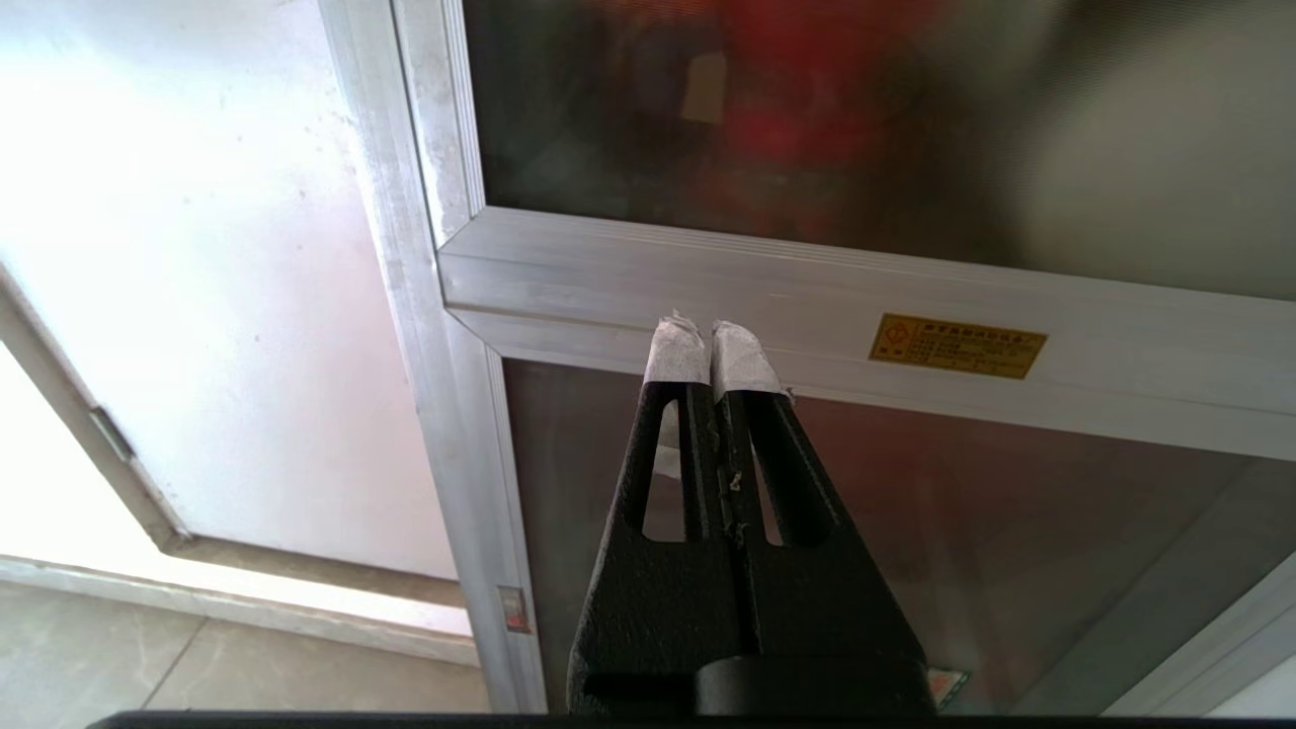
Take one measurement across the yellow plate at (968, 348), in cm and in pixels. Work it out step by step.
Real size ≈ 9.0 cm
Opposite edges: (876, 336), (1036, 357)
Size in the image = √((1036 - 876)² + (357 - 336)²) = 161 px
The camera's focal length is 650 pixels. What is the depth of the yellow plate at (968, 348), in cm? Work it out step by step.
Depth = focal length · real size / size in the image = 650 · 9.0 / 161 = 36.3 cm
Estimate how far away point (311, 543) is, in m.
1.048
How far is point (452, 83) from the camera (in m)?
0.317
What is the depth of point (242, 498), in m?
0.999
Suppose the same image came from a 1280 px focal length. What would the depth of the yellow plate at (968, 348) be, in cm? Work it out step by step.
Depth = focal length · real size / size in the image = 1280 · 9.0 / 161 = 71.6 cm
